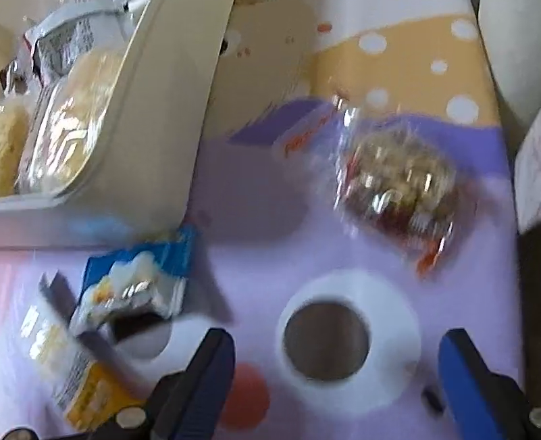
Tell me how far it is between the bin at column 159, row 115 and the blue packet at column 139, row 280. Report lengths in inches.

It's about 3.1 in.

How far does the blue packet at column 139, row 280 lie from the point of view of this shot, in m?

Approximately 0.189 m.

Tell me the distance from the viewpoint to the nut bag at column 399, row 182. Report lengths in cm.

Roughly 16.9 cm from the viewpoint.

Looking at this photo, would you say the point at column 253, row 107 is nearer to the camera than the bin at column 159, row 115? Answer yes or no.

no

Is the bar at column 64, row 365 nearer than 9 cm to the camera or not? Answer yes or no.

no

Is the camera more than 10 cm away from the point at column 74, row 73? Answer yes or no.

yes

